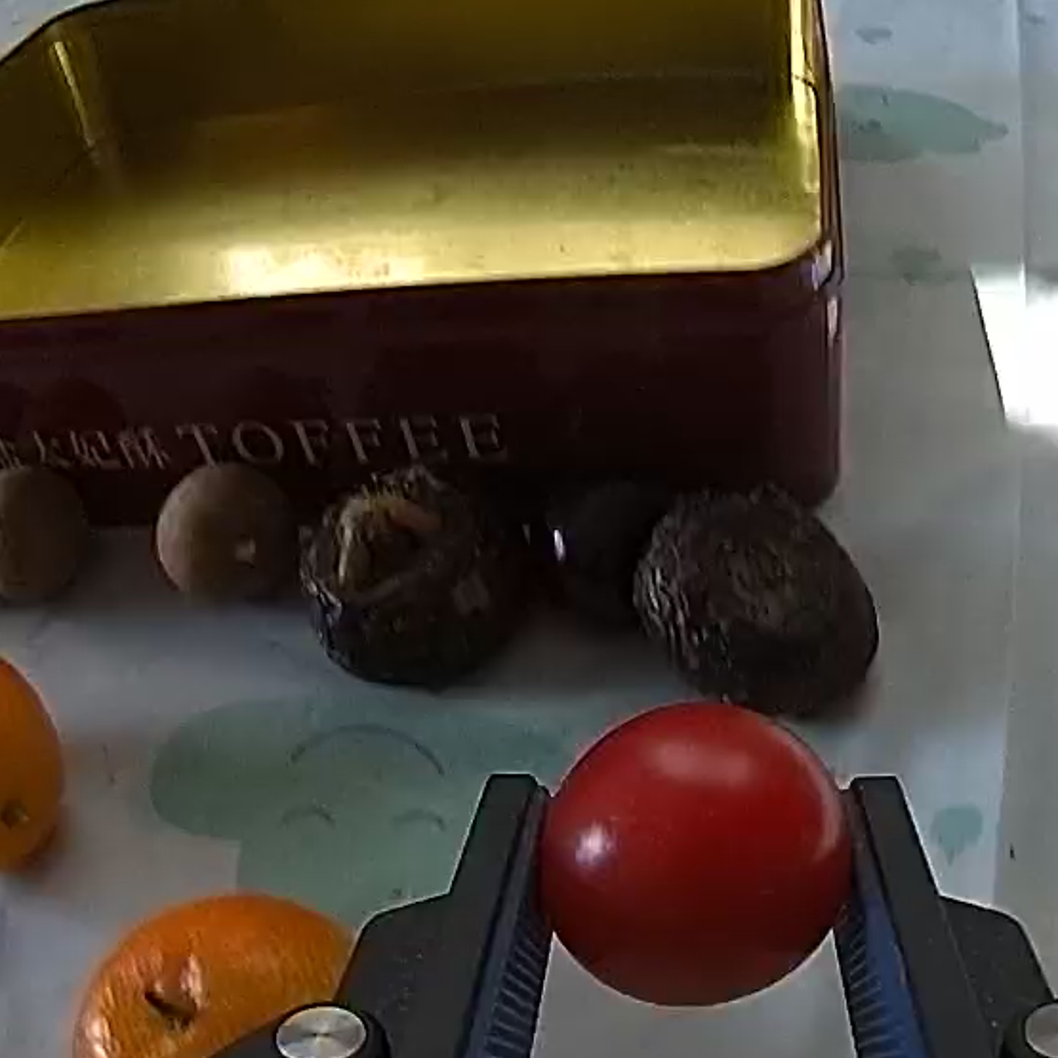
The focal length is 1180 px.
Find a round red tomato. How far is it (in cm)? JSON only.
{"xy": [692, 839], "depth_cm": 10.0}
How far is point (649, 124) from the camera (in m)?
0.31
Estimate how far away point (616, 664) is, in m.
0.18
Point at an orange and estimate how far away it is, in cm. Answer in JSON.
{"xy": [204, 969], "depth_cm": 11.8}
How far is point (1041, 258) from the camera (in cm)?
25.2
